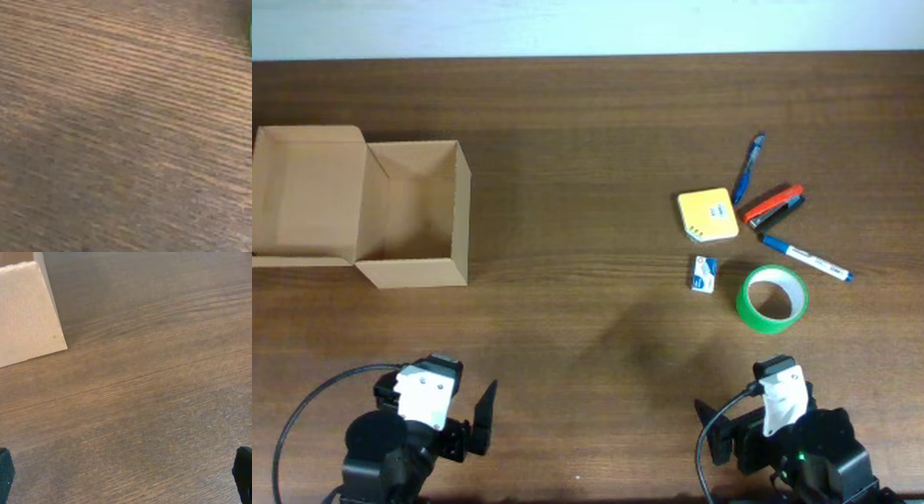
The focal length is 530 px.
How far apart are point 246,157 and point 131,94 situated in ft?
0.15

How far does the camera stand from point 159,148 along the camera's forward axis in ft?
0.66

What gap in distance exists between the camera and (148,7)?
225 millimetres

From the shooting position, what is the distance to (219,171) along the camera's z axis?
0.651 ft

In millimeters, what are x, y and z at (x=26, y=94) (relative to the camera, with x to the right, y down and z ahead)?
(-38, -12, 206)

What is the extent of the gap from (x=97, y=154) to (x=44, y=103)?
0.093 feet

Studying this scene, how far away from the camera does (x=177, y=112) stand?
20.7 centimetres

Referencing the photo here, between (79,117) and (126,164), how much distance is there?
25 mm

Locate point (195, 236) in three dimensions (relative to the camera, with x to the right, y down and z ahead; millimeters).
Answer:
(21, 36, 188)

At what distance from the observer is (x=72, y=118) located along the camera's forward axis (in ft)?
0.67

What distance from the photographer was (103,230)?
186 mm

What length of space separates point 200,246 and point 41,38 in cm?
9.8

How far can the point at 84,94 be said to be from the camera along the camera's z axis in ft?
0.68

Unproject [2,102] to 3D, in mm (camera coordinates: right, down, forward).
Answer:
(-47, -9, 203)

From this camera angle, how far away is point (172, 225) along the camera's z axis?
0.19 meters

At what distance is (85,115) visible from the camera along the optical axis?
20.4 cm
